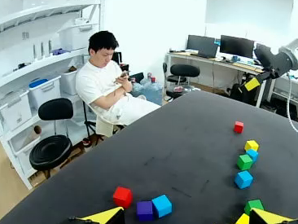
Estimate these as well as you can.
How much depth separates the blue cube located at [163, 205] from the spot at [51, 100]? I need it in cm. 75.1 centimetres
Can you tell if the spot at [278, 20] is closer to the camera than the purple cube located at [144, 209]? No
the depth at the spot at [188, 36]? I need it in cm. 327.4 centimetres
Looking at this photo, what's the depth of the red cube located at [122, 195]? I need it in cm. 32.0 centimetres
